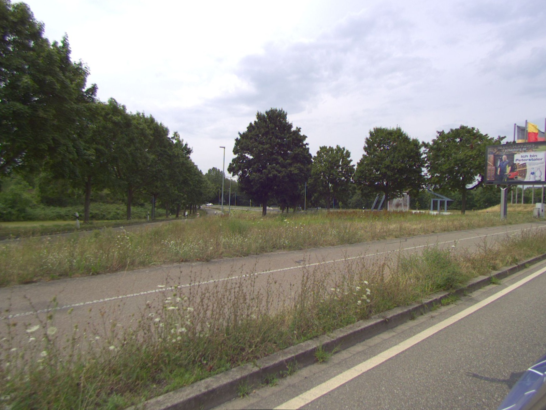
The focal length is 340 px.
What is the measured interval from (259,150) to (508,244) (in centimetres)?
3632

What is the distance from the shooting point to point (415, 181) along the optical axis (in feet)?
174

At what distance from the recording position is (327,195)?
61571 millimetres

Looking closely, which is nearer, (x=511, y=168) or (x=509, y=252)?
(x=509, y=252)

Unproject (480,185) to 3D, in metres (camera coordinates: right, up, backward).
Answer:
(31.70, 2.82, -52.29)

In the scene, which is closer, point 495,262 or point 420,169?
point 495,262

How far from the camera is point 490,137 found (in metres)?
47.5

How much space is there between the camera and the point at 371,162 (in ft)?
172

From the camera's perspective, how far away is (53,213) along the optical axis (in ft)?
185

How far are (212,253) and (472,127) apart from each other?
5243 centimetres

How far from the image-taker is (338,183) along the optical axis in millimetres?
58768

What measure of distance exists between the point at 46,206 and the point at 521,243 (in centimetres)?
7312

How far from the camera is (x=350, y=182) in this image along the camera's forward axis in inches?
2518

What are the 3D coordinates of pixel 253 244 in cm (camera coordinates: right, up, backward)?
(-47, -90, -802)

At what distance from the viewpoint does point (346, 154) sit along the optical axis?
59.6 meters

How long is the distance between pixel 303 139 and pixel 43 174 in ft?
105

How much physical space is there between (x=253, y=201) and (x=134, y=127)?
22.3 meters

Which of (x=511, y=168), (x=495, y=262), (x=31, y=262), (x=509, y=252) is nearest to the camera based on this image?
(x=31, y=262)

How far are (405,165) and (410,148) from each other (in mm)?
2950

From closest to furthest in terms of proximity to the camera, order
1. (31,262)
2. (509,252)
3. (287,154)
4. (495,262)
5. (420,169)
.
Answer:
(31,262), (495,262), (509,252), (287,154), (420,169)

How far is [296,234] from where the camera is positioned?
10.2 m

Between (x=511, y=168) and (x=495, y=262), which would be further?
(x=511, y=168)

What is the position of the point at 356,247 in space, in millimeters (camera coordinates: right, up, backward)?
(2344, -1156, -9552)
